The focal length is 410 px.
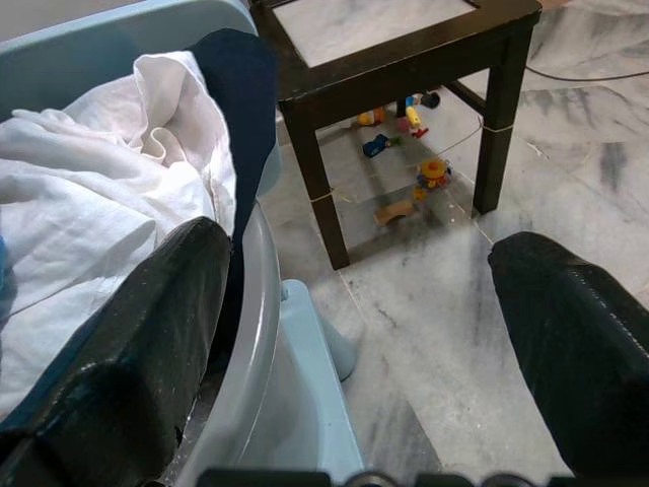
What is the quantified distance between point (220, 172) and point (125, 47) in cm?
18.1

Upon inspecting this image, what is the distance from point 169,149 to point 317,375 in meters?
0.341

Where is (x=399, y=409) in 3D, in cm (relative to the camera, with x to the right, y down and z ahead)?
(12.5, 29.1, 69.8)

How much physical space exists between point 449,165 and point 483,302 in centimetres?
36.9

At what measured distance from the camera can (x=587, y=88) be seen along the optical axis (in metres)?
1.068

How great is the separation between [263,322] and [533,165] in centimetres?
95.2

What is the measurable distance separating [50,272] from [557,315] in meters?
0.174

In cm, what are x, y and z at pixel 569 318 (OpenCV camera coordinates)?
(4.2, 1.4, 7.0)

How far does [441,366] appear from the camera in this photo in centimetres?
72.7

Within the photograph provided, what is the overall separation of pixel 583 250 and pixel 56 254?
90.3cm

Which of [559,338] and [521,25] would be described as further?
[521,25]

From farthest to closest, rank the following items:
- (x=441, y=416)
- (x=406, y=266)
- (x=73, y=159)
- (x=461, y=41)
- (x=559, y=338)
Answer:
(x=406, y=266) > (x=441, y=416) > (x=461, y=41) > (x=73, y=159) > (x=559, y=338)

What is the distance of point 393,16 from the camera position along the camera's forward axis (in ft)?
2.068

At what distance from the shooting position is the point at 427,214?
3.040 feet

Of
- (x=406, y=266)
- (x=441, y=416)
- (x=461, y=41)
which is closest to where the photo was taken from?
(x=461, y=41)

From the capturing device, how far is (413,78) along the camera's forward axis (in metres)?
0.574

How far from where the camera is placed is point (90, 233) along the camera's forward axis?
0.165m

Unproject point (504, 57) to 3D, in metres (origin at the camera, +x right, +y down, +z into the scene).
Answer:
(0.266, -0.273, 0.605)

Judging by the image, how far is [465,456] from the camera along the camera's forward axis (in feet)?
2.093

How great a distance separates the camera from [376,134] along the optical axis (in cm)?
111.0

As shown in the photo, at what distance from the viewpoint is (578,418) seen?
0.070 meters

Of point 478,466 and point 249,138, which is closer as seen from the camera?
point 249,138
